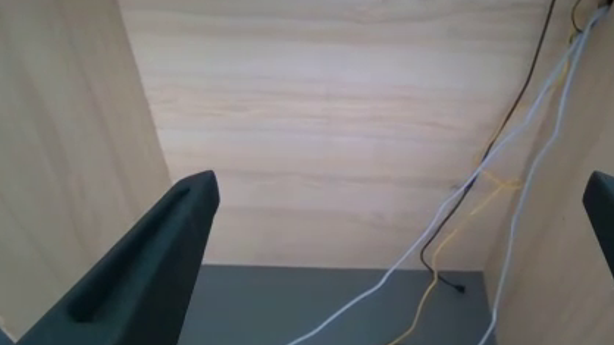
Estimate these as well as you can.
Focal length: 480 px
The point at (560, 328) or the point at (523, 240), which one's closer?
The point at (560, 328).
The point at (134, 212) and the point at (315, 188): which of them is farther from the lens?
The point at (315, 188).
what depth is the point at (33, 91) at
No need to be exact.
656 mm.
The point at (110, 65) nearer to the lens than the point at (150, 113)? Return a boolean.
True
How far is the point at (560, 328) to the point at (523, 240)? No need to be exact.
223 mm.
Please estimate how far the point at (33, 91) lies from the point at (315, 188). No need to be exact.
573 mm.
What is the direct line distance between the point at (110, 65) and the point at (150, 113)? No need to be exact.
158 mm.
